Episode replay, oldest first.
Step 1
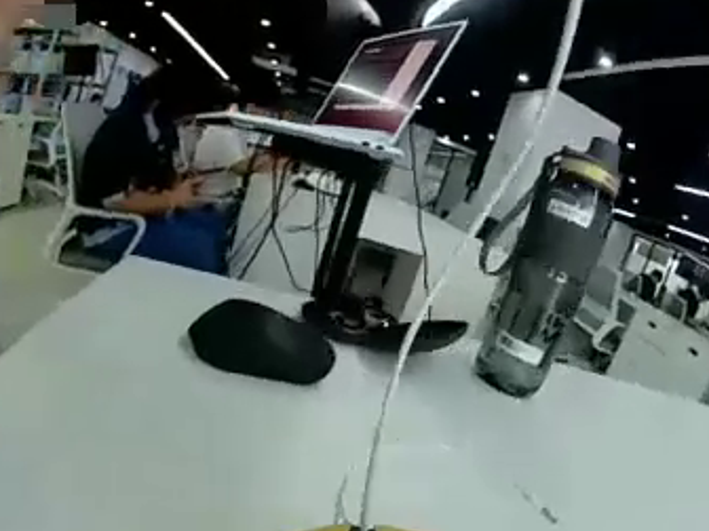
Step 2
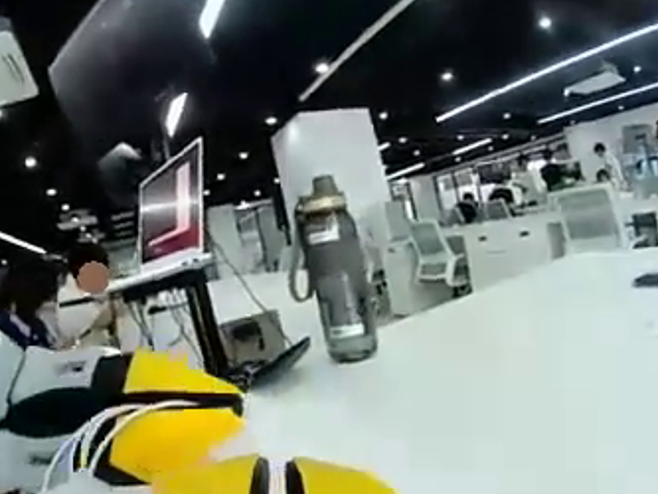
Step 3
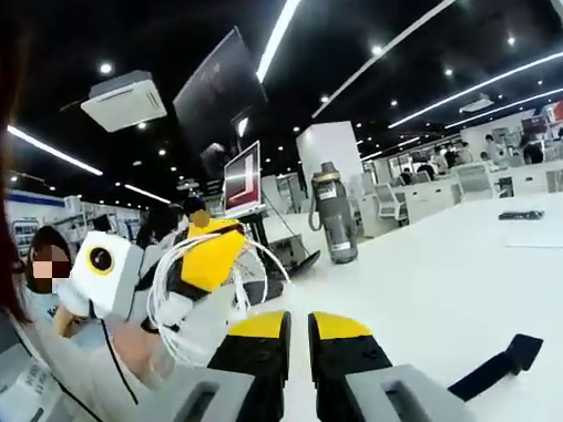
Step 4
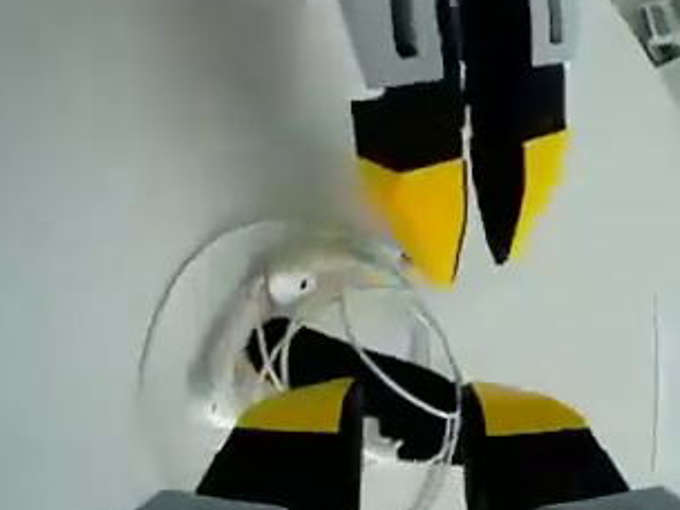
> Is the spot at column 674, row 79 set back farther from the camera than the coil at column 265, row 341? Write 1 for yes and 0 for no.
1
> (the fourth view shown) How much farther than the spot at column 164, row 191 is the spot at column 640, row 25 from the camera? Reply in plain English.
The extra depth of the spot at column 640, row 25 over the spot at column 164, row 191 is 2372mm.
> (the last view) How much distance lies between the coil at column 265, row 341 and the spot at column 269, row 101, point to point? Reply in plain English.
Going straight from the coil at column 265, row 341 to the spot at column 269, row 101 covers 81mm.
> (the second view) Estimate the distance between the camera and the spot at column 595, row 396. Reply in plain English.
The camera is separated from the spot at column 595, row 396 by 276mm.
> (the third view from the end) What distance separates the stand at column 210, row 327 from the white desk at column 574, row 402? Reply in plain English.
Between the stand at column 210, row 327 and the white desk at column 574, row 402, the distance is 873mm.
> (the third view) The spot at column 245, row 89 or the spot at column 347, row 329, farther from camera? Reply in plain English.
When the spot at column 245, row 89 and the spot at column 347, row 329 are compared by camera distance, the farther is the spot at column 245, row 89.
